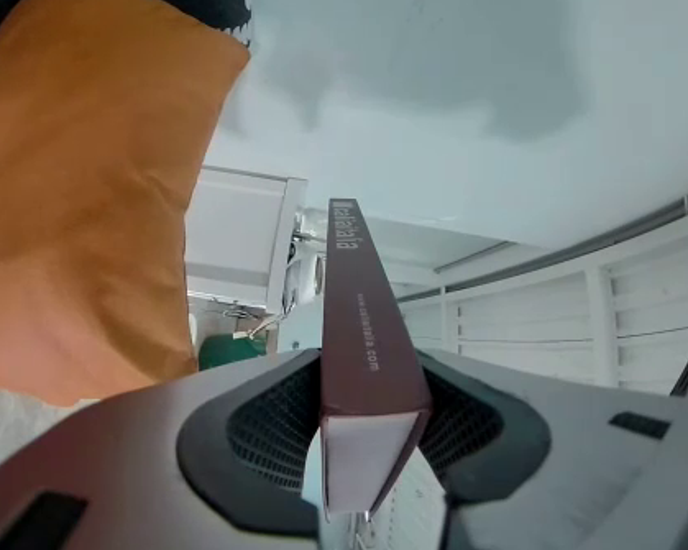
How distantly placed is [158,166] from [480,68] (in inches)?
24.99

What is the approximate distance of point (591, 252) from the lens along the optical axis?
1306 millimetres

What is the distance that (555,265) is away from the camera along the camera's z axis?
5.190 ft

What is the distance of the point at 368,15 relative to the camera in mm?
312

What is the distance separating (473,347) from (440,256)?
121.6cm

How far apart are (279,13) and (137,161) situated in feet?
1.381

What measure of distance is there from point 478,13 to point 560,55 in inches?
8.96

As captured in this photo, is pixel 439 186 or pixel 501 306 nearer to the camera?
pixel 439 186

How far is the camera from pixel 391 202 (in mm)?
1071

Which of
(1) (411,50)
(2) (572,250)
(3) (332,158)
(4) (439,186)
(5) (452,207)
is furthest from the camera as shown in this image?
(2) (572,250)

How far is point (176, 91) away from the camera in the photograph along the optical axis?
0.680 ft

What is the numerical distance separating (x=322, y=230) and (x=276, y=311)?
48.67 inches

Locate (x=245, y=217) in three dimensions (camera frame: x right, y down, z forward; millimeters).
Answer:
(-372, -206, 883)

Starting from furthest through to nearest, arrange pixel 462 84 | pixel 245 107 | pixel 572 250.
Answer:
pixel 572 250, pixel 245 107, pixel 462 84

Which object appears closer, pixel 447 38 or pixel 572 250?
pixel 447 38

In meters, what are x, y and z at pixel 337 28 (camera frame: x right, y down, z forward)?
(-0.023, -0.482, 0.345)

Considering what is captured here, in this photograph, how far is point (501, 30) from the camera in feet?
0.934

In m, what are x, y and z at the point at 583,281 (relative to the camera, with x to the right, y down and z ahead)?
(1.885, 0.135, 1.487)

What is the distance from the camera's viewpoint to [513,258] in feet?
6.493

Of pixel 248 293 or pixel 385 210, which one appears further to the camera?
pixel 385 210

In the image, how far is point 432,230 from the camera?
1871 mm

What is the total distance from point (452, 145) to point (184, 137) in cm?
71.6

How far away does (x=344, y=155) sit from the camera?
0.763 metres
